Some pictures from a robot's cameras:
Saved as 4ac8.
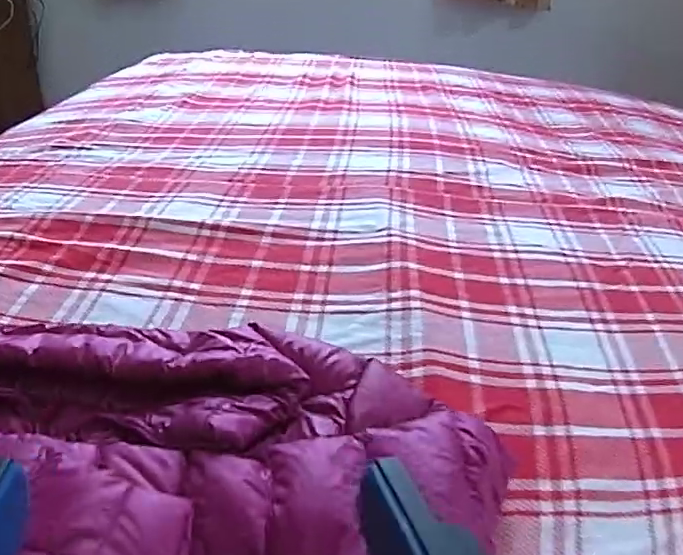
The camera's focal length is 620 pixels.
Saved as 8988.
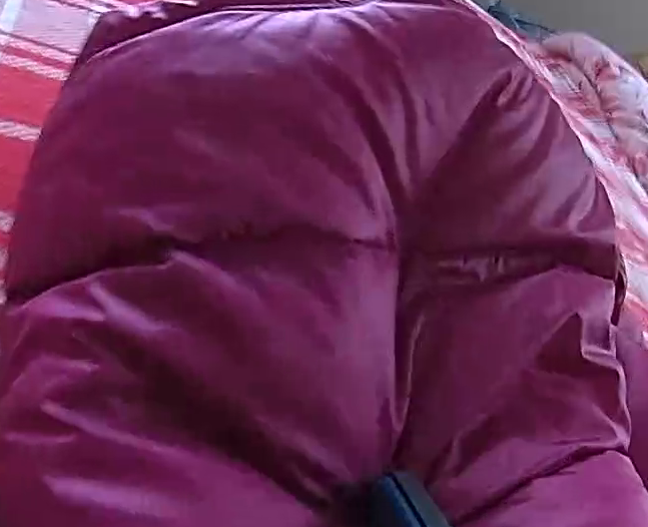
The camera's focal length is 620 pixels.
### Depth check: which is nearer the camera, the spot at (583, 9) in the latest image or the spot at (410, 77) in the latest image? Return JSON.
{"estimate": "spot at (410, 77) in the latest image"}

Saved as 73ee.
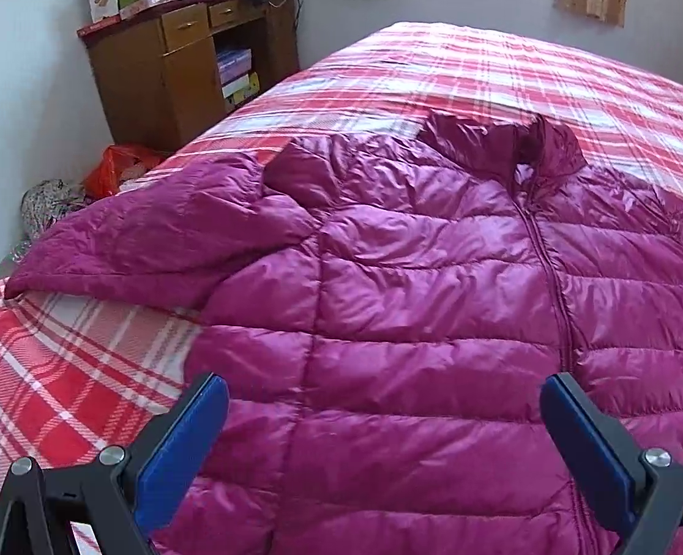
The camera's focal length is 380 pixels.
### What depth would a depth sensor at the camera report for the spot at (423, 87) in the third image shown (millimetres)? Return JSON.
{"estimate_mm": 530}

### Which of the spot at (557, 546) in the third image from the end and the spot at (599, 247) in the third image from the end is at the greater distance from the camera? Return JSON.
{"estimate": "spot at (599, 247) in the third image from the end"}

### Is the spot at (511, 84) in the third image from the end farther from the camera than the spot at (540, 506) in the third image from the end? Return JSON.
{"estimate": true}

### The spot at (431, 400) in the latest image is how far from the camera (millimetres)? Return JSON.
{"estimate_mm": 175}

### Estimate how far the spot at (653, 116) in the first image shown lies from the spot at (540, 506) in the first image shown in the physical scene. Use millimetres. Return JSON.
{"estimate_mm": 1007}

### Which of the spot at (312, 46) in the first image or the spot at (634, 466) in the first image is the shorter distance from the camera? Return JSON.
{"estimate": "spot at (634, 466) in the first image"}

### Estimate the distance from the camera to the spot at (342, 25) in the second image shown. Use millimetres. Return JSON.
{"estimate_mm": 119}

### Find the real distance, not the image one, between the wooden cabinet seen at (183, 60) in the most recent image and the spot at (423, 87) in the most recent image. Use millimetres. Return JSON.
{"estimate_mm": 1258}

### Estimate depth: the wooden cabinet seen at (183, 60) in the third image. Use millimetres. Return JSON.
{"estimate_mm": 1285}

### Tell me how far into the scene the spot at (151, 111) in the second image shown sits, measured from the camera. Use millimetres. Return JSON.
{"estimate_mm": 109}

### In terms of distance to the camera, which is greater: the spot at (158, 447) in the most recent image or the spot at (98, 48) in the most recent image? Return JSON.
{"estimate": "spot at (98, 48) in the most recent image"}

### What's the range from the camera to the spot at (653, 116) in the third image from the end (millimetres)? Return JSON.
{"estimate_mm": 1047}

